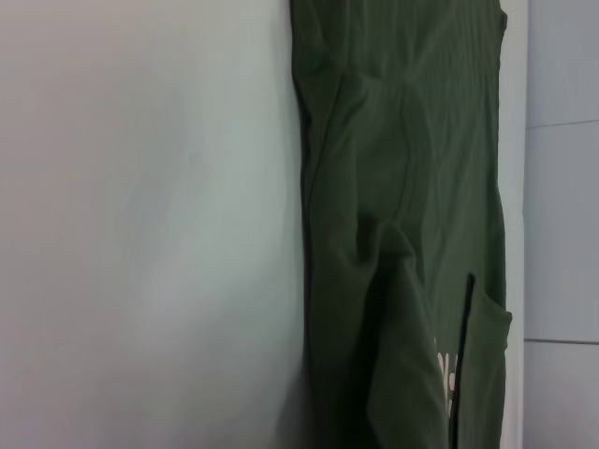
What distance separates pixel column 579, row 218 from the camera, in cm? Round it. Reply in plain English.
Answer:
Along the camera's viewing axis, pixel column 579, row 218 is 92 centimetres out.
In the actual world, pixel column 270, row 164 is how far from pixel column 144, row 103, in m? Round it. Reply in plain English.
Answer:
The segment joining pixel column 270, row 164 and pixel column 144, row 103 has a length of 0.06 metres.
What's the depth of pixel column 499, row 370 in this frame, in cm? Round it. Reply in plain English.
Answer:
The z-distance from the camera to pixel column 499, row 370 is 52 centimetres.
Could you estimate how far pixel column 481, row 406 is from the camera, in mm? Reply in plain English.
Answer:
The depth of pixel column 481, row 406 is 483 millimetres.
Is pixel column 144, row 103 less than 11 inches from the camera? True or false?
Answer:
true
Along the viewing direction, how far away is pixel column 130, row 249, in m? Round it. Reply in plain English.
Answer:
In this image, the depth of pixel column 130, row 249 is roughly 0.14 metres.
